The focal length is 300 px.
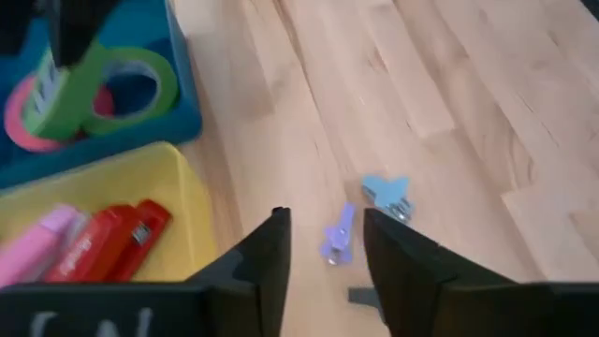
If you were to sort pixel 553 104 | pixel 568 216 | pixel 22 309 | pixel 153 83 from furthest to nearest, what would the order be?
pixel 153 83 → pixel 553 104 → pixel 568 216 → pixel 22 309

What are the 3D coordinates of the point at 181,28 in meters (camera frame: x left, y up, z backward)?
(0.164, 0.193, -0.407)

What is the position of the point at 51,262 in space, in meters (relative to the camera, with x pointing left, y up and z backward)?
(0.233, -0.084, -0.278)

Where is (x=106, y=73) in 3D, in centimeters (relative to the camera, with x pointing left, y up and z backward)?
(22.9, 11.5, -35.0)

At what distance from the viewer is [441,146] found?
0.31 metres

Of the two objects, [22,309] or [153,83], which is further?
[153,83]

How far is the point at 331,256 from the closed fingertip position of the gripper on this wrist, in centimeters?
18.7

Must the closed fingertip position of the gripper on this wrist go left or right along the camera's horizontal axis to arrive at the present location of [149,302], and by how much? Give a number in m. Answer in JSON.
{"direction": "left", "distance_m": 0.028}

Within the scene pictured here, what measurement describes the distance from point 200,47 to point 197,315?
416 millimetres

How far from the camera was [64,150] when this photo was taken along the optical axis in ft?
0.91

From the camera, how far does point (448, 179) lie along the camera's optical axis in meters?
0.30

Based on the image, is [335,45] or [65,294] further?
[335,45]

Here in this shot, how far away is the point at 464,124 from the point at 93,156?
1.249ft

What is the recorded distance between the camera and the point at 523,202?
0.931 ft

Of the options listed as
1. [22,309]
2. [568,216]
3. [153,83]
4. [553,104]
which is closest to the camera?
[22,309]

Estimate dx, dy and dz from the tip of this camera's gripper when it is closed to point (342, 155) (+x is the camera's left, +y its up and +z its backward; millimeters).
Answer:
(-32, 36, -210)

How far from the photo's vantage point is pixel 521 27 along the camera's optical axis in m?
0.35

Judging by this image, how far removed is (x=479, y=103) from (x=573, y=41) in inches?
5.23

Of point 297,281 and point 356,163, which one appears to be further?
point 356,163

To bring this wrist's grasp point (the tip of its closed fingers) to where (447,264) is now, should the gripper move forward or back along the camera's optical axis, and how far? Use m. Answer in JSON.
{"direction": "back", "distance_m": 0.045}

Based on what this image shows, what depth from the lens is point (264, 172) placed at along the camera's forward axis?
32.3 centimetres

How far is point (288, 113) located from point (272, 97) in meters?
0.03

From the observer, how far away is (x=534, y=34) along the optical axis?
1.123 feet

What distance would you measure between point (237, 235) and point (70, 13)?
0.709ft

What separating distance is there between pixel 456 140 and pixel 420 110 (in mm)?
48

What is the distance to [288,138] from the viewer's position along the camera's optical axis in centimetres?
33.4

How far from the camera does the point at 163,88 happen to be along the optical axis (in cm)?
33.9
